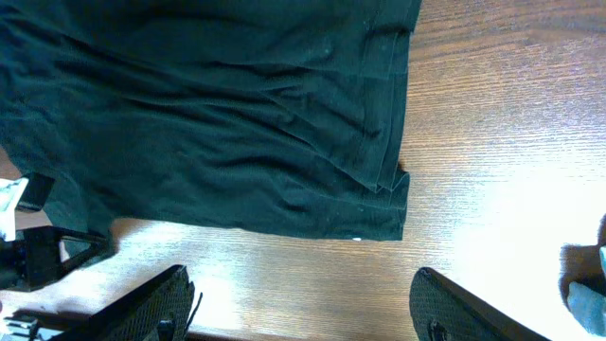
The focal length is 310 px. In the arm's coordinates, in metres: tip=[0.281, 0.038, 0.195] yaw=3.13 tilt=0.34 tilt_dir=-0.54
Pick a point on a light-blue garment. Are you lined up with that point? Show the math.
Light-blue garment: at (585, 301)
Going straight down, the gripper lands at: (367, 153)
Gap right in the picture ~ 0.180 m
Gap up in the picture ~ -0.106 m
Picture right, in the arm's axes = (cos(yaw), sin(yaw)) = (cos(3.13), sin(3.13)) = (-1.000, 0.012)
Picture up, in the arm's axes = (-sin(yaw), cos(yaw)) = (-0.012, -1.000)
Move = gap right * picture right + gap up * picture up = 0.180 * (-1.000, 0.012) + (-0.106) * (-0.012, -1.000) = (-0.179, 0.108) m
Target = tip + move = (0.281, 0.038) + (-0.179, 0.108) = (0.102, 0.146) m
Distance to move = sqrt((-0.179)**2 + 0.108**2) = 0.209 m
Lined up (within 0.02 m)? 0.209 >= 0.02, so no
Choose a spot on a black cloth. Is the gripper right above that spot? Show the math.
Black cloth: at (204, 113)
Going straight down, the gripper lands at: (367, 153)
Gap right in the picture ~ -0.168 m
Gap up in the picture ~ 0.033 m
Picture right, in the arm's axes = (cos(yaw), sin(yaw)) = (cos(3.13), sin(3.13)) = (-1.000, 0.012)
Picture up, in the arm's axes = (-sin(yaw), cos(yaw)) = (-0.012, -1.000)
Move = gap right * picture right + gap up * picture up = -0.168 * (-1.000, 0.012) + 0.033 * (-0.012, -1.000) = (0.168, -0.035) m
Target = tip + move = (0.281, 0.038) + (0.168, -0.035) = (0.449, 0.003) m
Distance to move = sqrt(0.168**2 + (-0.035)**2) = 0.172 m
Lined up (within 0.02 m)? 0.172 >= 0.02, so no
